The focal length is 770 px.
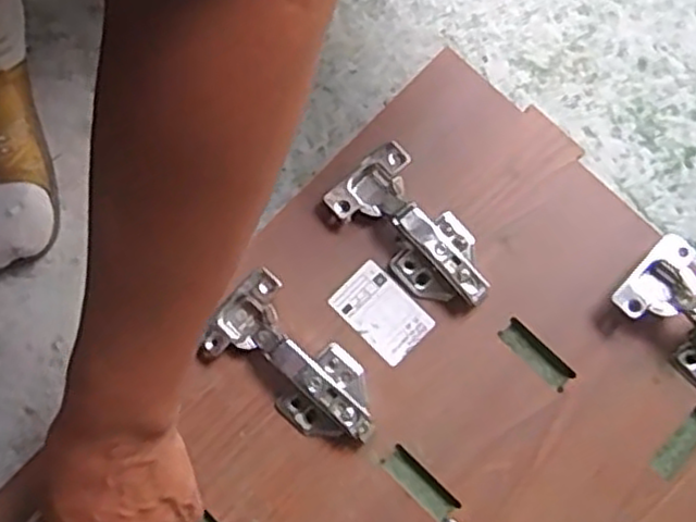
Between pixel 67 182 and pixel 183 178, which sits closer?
pixel 183 178

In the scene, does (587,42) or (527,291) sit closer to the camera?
(527,291)

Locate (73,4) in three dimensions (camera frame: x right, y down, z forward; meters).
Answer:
(-0.195, -0.182, 0.542)

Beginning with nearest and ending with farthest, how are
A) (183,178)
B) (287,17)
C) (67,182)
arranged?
1. (287,17)
2. (183,178)
3. (67,182)

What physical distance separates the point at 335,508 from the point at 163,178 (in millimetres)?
283

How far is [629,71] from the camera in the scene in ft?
1.80

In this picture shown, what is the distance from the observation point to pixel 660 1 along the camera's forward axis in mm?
560

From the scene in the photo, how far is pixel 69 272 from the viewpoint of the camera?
20.10 inches

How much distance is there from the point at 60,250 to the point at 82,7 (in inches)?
6.92

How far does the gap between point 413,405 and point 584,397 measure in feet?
0.35

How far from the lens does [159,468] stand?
1.231ft

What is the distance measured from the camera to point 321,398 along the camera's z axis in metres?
0.46

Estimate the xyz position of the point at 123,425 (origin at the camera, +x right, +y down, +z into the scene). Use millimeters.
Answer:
(-97, 71, 331)

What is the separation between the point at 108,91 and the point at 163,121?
3.0 centimetres

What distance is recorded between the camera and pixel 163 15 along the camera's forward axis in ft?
0.71

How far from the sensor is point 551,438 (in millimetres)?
482

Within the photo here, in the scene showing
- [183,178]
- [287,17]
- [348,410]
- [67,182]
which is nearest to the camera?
[287,17]

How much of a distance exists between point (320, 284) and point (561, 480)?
0.19 meters

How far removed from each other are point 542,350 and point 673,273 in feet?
0.31

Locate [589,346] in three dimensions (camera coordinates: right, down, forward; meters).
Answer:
(0.153, 0.054, 0.488)

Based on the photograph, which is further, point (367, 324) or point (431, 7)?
point (431, 7)

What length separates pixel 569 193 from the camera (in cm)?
50.8

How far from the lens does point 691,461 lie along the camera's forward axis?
483mm
